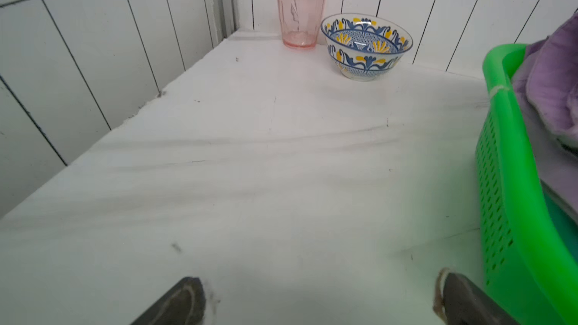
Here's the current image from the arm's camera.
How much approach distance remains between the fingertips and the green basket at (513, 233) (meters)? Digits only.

0.018

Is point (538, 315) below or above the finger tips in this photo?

below

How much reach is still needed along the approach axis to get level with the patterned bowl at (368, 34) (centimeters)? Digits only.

35.9

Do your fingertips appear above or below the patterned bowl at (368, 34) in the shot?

below

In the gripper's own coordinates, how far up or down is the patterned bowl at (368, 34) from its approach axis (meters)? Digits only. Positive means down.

-0.042

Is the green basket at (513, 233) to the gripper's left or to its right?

right

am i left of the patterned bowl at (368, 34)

yes

